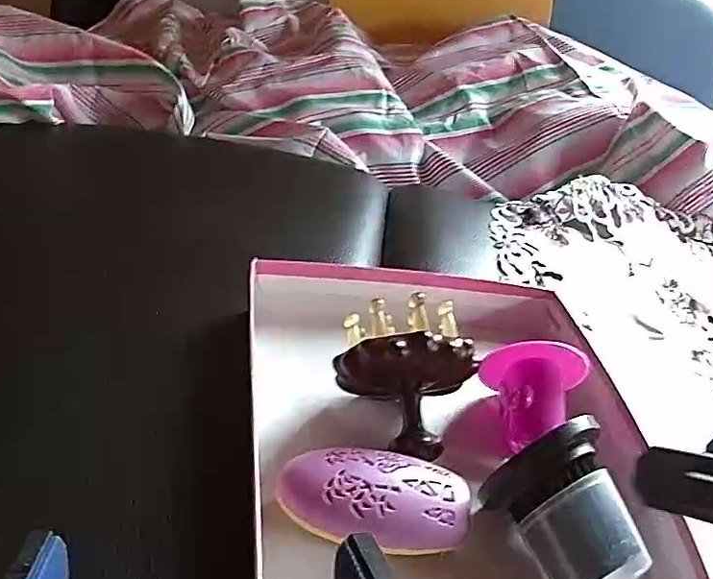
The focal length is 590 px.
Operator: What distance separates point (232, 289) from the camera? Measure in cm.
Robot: 34.6 cm or so.
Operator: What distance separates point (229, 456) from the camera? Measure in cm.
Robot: 24.3 cm or so.
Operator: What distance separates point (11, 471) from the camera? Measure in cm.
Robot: 20.8 cm or so.
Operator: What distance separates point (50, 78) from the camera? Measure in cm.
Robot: 58.9 cm or so.
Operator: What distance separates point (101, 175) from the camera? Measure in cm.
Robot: 44.8 cm or so.
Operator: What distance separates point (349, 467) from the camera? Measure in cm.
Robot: 20.8 cm or so.
